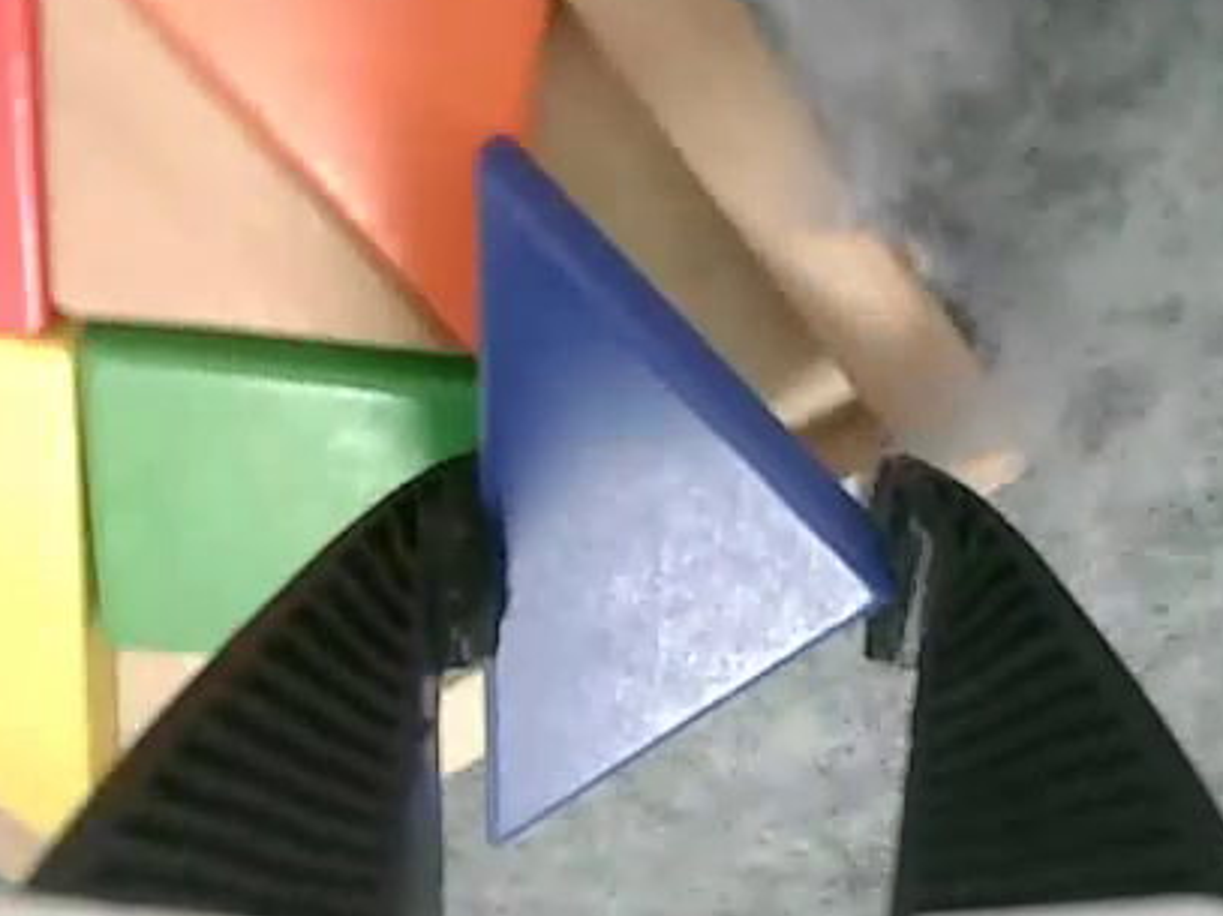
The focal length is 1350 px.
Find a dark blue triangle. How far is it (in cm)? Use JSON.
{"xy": [683, 545], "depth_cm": 10.9}
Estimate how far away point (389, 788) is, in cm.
8.9
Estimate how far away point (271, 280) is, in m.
0.118
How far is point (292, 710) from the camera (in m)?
0.093
